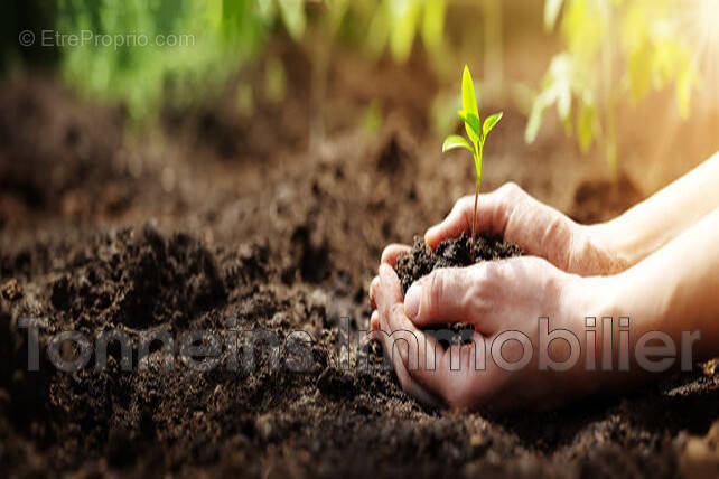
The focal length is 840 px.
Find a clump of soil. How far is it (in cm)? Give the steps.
Position in the image: (450, 255)
Opposite edges: (397, 266), (517, 246)
Size in the image = √((517 - 397)² + (266 - 246)²) = 122 px
Actual size ≈ 8.2 cm
Depth = focal length × actual size / size in the image = 840 × 8.2 / 122 = 56.5 cm
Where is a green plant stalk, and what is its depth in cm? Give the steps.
Position in the image: (474, 139)
Opposite edges: (465, 65), (474, 260)
Size in the image = √((474 - 465)² + (260 - 65)²) = 195 px
Actual size ≈ 12.1 cm
Depth = focal length × actual size / size in the image = 840 × 12.1 / 195 = 52.1 cm
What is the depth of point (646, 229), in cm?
57.0
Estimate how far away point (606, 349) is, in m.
0.488
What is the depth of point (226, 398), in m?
0.519
